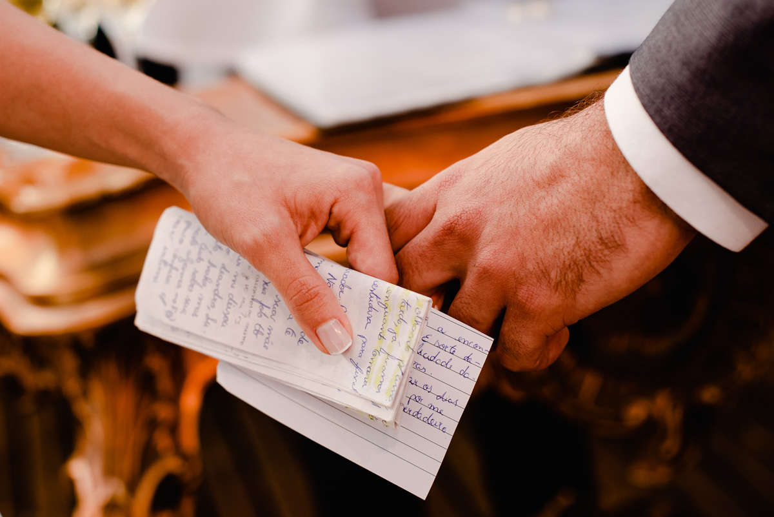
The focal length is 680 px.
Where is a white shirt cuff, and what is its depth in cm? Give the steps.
Position in the image: (676, 172)
Endpoints: (604, 94), (744, 246)
Apparent size = √((744 − 604)² + (246 − 94)²) = 207 px
Real size ≈ 9.0 cm
Depth = focal length × real size / apparent size = 680 × 9.0 / 207 = 29.6 cm
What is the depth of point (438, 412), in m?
0.311
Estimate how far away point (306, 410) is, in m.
0.329
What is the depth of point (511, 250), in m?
0.331
